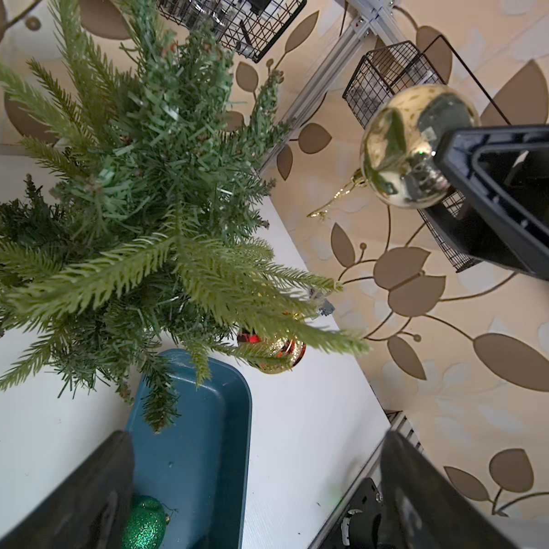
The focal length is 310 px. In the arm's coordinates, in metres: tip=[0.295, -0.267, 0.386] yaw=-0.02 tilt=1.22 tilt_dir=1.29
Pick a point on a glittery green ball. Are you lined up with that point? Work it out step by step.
Glittery green ball: pixel (147, 521)
Going straight down, the gripper lands at: (60, 508)
Gap right in the picture ≈ 0.079 m
Gap up in the picture ≈ -0.010 m
Picture right, in the arm's axes = (cos(yaw), sin(yaw)) = (cos(-0.02), sin(-0.02)) = (1.000, -0.020)
Picture up, in the arm's axes = (-sin(yaw), cos(yaw)) = (0.020, 1.000)
Move = gap right × picture right + gap up × picture up = 0.079 × (1.000, -0.020) + (-0.010) × (0.020, 1.000) = (0.079, -0.012) m
Goal = tip + move = (0.295, -0.267) + (0.079, -0.012) = (0.374, -0.279) m
Distance to move = √(0.079² + (-0.012)²) = 0.080 m
Lined up (within 0.02 m)? 0.080 ≥ 0.02, so no
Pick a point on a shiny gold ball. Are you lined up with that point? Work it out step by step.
Shiny gold ball: pixel (425, 111)
Going straight down, the gripper lands at: (60, 508)
Gap right in the picture ≈ 0.051 m
Gap up in the picture ≈ 0.138 m
Picture right, in the arm's axes = (cos(yaw), sin(yaw)) = (cos(-0.02), sin(-0.02)) = (1.000, -0.020)
Picture up, in the arm's axes = (-sin(yaw), cos(yaw)) = (0.020, 1.000)
Move = gap right × picture right + gap up × picture up = 0.051 × (1.000, -0.020) + 0.138 × (0.020, 1.000) = (0.054, 0.137) m
Goal = tip + move = (0.295, -0.267) + (0.054, 0.137) = (0.349, -0.130) m
Distance to move = √(0.054² + 0.137²) = 0.147 m
Lined up (within 0.02 m)? 0.147 ≥ 0.02, so no
